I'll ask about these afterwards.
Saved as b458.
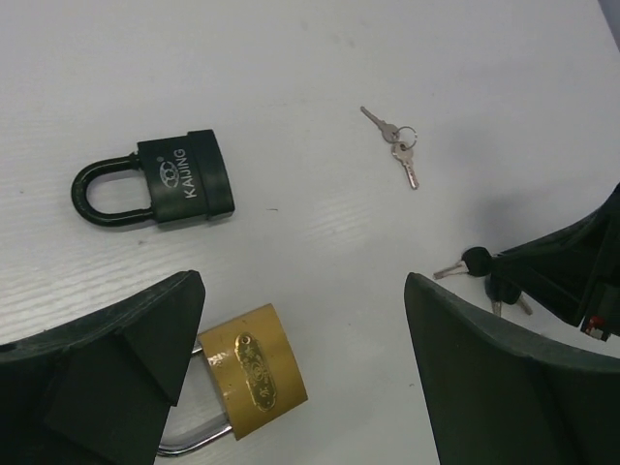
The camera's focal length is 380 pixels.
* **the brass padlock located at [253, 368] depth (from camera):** 0.228 m
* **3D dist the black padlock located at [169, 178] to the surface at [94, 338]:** 0.159 m
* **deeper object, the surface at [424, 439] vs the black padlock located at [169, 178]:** The surface at [424, 439]
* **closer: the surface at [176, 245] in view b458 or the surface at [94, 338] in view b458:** The surface at [94, 338] in view b458
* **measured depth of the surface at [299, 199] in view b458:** 0.285 m
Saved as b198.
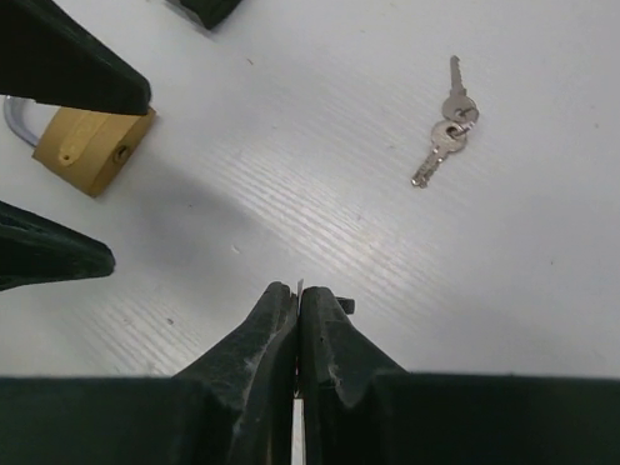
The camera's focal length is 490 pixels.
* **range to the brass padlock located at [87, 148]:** 0.297 m
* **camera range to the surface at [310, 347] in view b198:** 0.093 m
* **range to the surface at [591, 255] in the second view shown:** 0.264 m
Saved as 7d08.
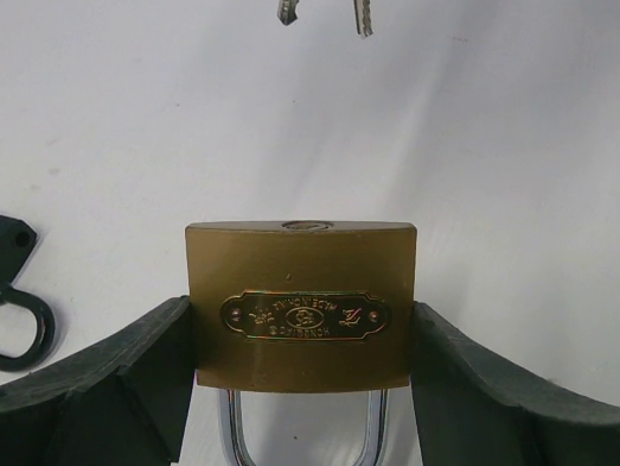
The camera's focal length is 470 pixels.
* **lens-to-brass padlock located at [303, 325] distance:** 0.132 m
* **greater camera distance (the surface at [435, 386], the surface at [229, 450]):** The surface at [229, 450]
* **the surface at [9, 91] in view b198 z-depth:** 0.196 m
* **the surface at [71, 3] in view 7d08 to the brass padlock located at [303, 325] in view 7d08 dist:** 0.445 m
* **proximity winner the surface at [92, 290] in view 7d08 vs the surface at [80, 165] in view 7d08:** The surface at [92, 290] in view 7d08
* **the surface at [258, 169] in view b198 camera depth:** 0.298 m
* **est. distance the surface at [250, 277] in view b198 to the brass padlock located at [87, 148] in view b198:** 0.129 m
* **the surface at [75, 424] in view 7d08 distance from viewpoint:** 0.071 m
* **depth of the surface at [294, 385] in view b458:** 0.237 m
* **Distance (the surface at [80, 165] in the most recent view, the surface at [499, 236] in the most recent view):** 0.267 m
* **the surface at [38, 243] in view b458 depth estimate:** 0.213 m
